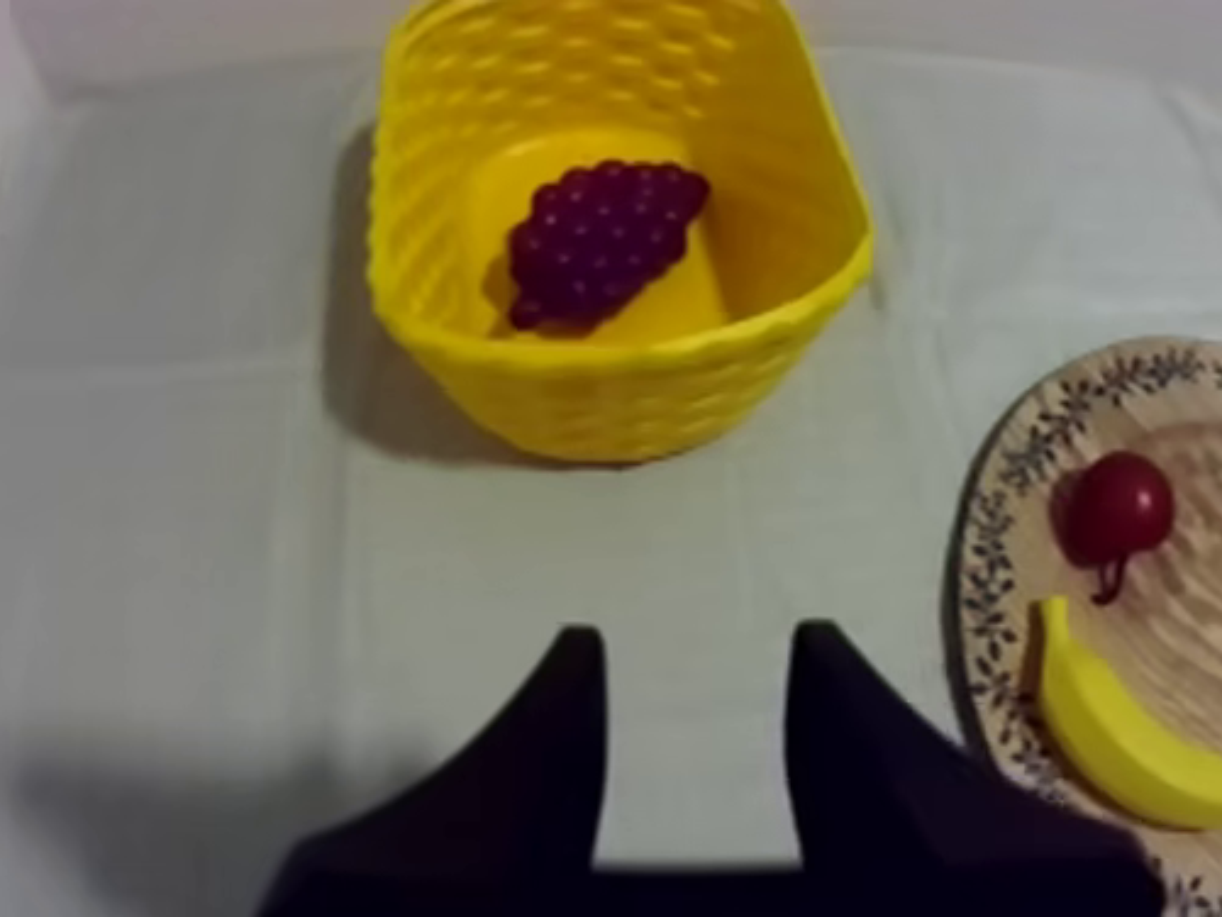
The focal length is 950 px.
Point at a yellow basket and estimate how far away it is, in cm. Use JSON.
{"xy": [611, 403], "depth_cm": 35.2}
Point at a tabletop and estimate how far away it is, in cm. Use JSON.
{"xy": [150, 562], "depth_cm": 38.4}
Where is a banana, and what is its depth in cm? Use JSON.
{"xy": [1135, 747], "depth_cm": 33.3}
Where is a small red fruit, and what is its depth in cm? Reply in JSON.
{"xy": [1120, 508], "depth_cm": 38.3}
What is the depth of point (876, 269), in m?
0.484
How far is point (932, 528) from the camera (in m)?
0.418
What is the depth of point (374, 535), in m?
0.399
